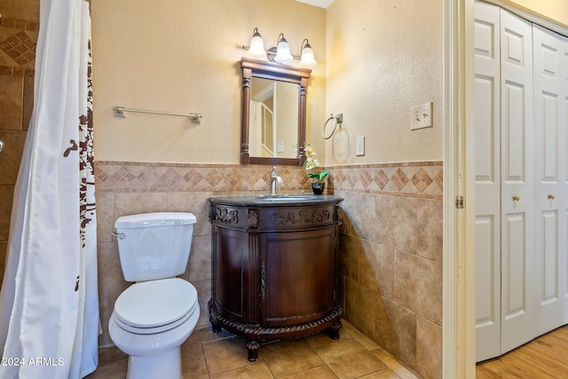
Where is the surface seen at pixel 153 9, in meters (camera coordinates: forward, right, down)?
(1.76, -0.85, -1.18)

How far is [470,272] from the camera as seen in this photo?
49.4 inches

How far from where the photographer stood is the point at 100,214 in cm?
165

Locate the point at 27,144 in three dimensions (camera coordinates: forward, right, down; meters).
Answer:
(1.21, -1.16, -0.20)

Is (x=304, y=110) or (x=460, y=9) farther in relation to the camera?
(x=304, y=110)

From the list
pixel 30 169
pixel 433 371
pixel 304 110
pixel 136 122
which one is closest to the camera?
pixel 30 169

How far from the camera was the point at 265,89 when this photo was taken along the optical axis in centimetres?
207

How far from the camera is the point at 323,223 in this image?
1.66 meters

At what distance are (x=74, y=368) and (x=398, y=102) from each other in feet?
7.17

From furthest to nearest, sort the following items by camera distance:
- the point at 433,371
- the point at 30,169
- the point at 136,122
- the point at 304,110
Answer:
the point at 304,110, the point at 136,122, the point at 433,371, the point at 30,169

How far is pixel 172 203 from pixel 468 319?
1765mm

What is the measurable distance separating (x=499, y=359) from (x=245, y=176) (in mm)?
1932

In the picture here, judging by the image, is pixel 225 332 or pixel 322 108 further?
pixel 322 108

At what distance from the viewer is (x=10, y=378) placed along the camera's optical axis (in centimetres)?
102

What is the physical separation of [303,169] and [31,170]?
5.29 feet

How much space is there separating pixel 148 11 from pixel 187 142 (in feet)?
2.85

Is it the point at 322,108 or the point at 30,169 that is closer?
the point at 30,169

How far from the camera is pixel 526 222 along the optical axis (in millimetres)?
1666

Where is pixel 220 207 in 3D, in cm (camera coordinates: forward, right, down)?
(169, -40, 11)

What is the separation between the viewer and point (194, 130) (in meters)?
1.88

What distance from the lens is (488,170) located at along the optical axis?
1517mm

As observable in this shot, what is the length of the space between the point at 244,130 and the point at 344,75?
0.86 meters

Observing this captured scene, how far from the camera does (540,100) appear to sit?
1.73 m
